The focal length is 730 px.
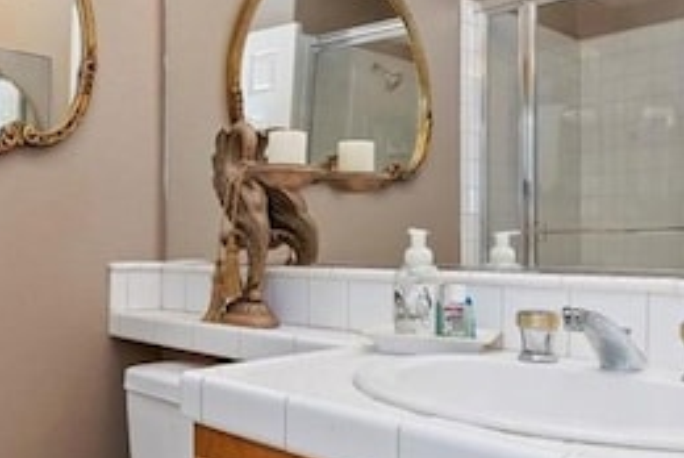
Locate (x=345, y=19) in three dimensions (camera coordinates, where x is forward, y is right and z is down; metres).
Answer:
(1.67, 0.00, -0.47)

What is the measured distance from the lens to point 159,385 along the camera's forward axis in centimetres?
151

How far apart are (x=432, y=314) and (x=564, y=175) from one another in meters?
0.32

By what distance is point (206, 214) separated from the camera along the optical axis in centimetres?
183

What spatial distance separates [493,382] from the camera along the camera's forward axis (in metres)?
1.06

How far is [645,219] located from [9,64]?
1.30 metres

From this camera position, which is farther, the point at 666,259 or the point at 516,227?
the point at 516,227

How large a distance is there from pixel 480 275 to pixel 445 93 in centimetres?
38

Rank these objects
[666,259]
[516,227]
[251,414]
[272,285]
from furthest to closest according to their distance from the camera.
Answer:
[272,285]
[516,227]
[666,259]
[251,414]

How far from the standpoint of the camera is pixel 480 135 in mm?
1413

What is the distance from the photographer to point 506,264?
133 centimetres

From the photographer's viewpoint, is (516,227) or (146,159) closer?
(516,227)

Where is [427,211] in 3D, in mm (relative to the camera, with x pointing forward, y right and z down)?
(1472, 154, -32)

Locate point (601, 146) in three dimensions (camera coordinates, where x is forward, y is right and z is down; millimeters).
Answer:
(1245, 397, -130)

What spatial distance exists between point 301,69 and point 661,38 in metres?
0.80

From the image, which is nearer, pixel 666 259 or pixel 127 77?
pixel 666 259

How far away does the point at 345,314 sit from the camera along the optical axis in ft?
4.96

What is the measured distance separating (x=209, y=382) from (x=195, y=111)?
45.1 inches

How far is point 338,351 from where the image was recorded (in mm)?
1141

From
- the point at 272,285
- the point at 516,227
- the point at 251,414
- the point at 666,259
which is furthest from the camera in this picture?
the point at 272,285

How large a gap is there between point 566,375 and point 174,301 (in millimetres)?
1080

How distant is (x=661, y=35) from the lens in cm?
118

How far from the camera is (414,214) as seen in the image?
4.90ft
